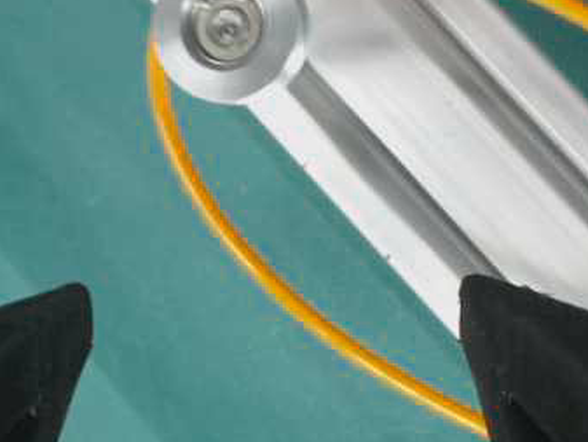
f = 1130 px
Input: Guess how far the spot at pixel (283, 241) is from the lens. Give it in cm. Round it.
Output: 31 centimeters
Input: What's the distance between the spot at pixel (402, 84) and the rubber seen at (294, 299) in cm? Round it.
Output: 6 centimeters
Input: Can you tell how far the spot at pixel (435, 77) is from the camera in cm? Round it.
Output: 27 centimeters
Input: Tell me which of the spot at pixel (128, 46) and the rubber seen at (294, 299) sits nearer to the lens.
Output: the rubber seen at (294, 299)
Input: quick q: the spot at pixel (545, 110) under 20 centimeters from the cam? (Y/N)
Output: N
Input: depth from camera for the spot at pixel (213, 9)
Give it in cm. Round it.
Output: 24 centimeters
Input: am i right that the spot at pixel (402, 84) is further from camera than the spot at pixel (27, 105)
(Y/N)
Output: N
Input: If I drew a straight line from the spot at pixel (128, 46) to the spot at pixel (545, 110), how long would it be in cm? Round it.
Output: 12 centimeters
